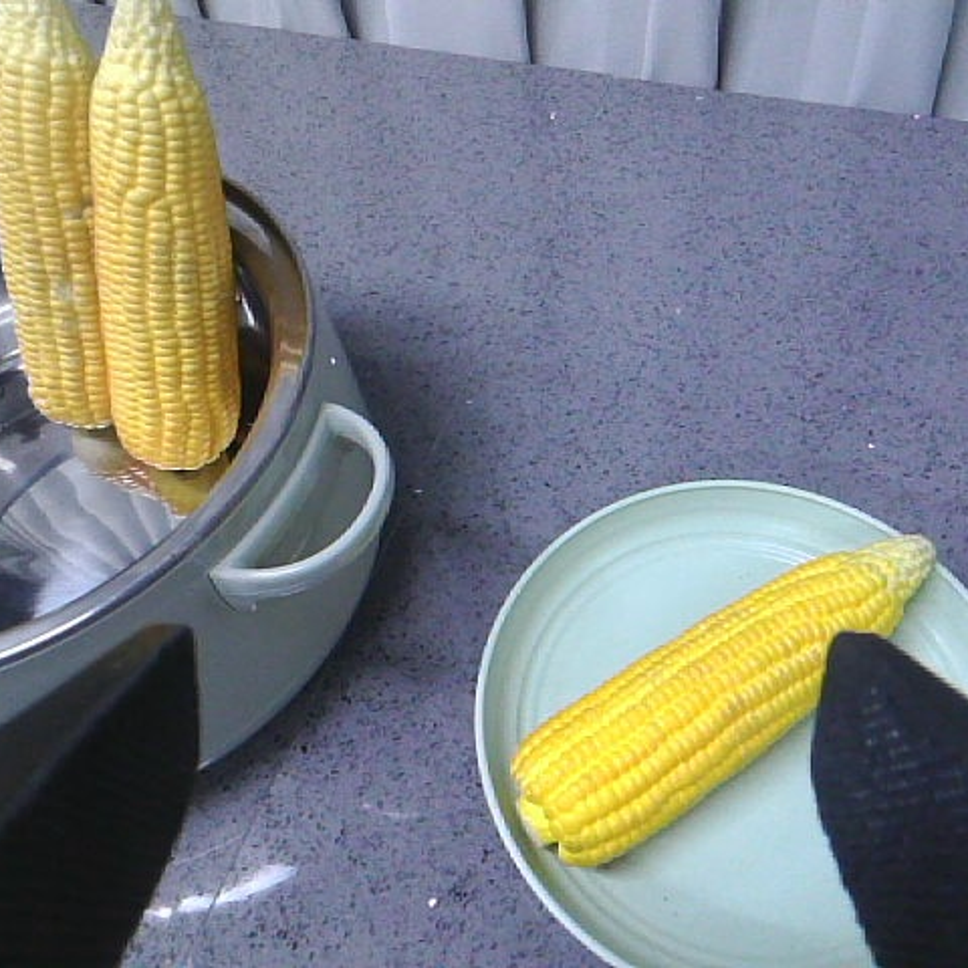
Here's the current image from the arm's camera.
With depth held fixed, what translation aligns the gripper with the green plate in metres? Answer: right: 0.077 metres, then down: 0.192 metres
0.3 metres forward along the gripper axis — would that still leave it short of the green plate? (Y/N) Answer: N
